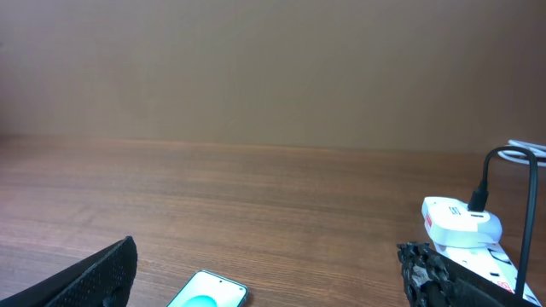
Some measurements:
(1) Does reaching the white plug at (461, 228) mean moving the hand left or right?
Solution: right
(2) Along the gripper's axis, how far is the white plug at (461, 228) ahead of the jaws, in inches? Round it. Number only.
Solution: 6
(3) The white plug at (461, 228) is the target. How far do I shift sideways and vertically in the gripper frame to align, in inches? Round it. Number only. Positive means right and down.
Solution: (8, 5)
